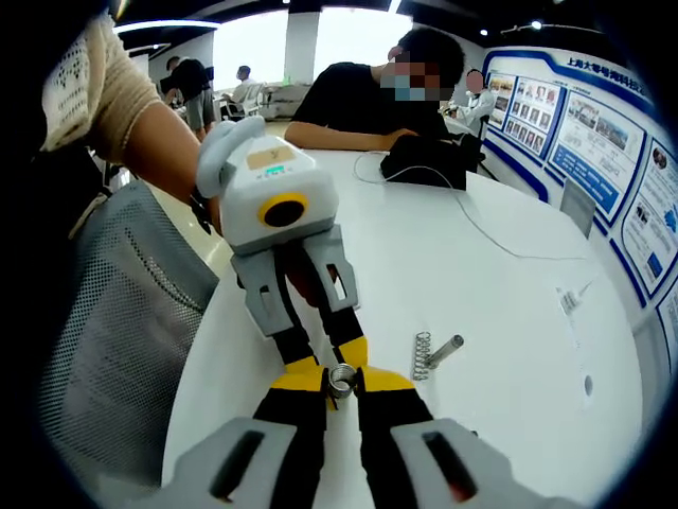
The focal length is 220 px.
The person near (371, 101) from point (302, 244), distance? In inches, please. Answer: 23.4 inches
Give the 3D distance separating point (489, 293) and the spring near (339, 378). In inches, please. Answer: 10.7 inches
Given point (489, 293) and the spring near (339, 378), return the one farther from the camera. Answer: point (489, 293)
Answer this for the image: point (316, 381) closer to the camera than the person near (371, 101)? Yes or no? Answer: yes
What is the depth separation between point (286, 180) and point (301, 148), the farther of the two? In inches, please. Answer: 18.8 inches
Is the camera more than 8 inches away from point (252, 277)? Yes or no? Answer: no
